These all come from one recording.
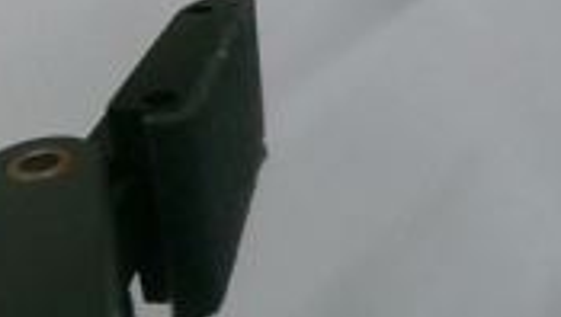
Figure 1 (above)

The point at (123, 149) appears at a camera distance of 8.4 centimetres.
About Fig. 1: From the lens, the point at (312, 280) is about 17.4 centimetres away.
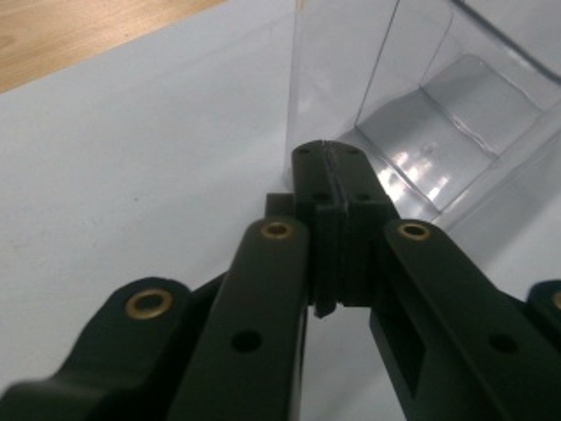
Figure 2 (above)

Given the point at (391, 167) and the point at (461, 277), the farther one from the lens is the point at (391, 167).
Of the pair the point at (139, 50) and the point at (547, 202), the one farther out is the point at (139, 50).
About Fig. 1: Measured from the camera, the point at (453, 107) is 19.1 centimetres away.
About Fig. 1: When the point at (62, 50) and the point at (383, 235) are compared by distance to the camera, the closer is the point at (383, 235).
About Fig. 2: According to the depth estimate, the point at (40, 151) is 15.9 centimetres from the camera.
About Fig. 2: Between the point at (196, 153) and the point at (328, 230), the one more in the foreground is the point at (328, 230).
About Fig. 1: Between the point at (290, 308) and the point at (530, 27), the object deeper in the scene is the point at (530, 27).
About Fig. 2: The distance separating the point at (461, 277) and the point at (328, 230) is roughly 3.2 centimetres.
